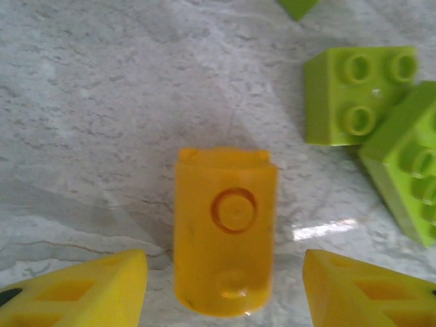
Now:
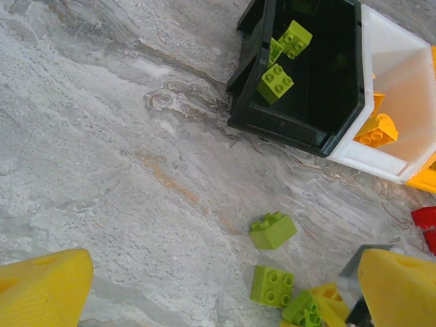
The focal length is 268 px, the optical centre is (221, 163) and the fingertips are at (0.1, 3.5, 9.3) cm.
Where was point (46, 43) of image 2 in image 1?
out of view
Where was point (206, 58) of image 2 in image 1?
out of view
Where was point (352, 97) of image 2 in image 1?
out of view
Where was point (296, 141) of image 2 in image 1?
out of view
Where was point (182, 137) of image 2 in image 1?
out of view
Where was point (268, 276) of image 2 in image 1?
[342, 70]
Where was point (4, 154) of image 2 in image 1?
out of view
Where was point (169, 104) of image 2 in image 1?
out of view
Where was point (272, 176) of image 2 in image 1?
out of view
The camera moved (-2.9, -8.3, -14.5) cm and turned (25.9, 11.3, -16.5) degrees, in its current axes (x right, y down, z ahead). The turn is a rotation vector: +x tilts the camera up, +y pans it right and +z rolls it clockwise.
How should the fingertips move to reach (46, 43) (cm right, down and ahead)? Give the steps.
Same point in image 1: out of view, so can't triangulate
Estimated depth ≈ 23.6 cm
Right of the camera ≈ -15.6 cm
Down from the camera ≈ -10.7 cm
From the fingertips = (right, down, depth) - fingertips = (-15.6, -10.7, 23.6) - (0.1, 3.5, 9.3) = (-15.7, -14.2, 14.3) cm
Is that point where the fingertips would close? no
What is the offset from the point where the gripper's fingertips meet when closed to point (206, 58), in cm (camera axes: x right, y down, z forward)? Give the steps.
Same point in image 1: out of view, so can't triangulate
Estimated depth ≈ 30.0 cm
Right of the camera ≈ -1.6 cm
Down from the camera ≈ -11.9 cm
From the fingertips = (right, down, depth) - fingertips = (-1.6, -11.9, 30.0) - (0.1, 3.5, 9.3) = (-1.7, -15.4, 20.7) cm
Is that point where the fingertips would close? no
